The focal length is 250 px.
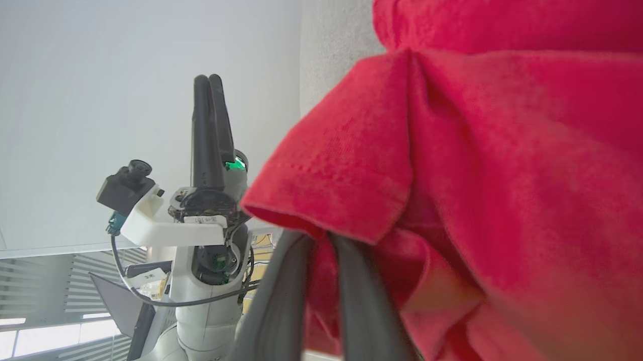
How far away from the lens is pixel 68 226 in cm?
59.1

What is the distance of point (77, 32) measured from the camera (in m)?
0.535

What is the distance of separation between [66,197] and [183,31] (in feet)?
1.662

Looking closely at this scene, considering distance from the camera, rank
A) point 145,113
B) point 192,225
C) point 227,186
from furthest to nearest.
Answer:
point 145,113 > point 227,186 > point 192,225

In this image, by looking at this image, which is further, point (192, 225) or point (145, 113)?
point (145, 113)

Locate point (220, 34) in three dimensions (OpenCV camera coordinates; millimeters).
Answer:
(-254, -369, 607)

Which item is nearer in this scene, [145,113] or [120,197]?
[120,197]

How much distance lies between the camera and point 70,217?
590 millimetres

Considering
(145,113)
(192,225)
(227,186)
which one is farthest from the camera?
(145,113)

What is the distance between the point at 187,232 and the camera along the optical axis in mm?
197

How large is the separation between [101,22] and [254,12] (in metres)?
0.360

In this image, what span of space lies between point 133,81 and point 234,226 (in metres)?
0.581

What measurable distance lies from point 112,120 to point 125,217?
51.9 centimetres

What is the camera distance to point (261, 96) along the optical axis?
65.8cm

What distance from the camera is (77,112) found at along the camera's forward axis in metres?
0.561

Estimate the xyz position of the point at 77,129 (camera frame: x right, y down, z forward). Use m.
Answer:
(-0.589, -0.124, 0.567)

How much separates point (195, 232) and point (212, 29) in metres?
0.607

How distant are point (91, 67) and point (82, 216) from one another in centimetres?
36.8

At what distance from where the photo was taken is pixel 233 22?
611mm

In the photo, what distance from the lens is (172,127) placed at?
61.9 centimetres

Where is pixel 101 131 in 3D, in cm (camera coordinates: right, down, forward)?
(-53.7, -11.9, 57.8)

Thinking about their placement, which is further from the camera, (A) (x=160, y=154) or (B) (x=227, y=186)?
(A) (x=160, y=154)

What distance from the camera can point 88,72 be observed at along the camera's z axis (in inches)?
21.75
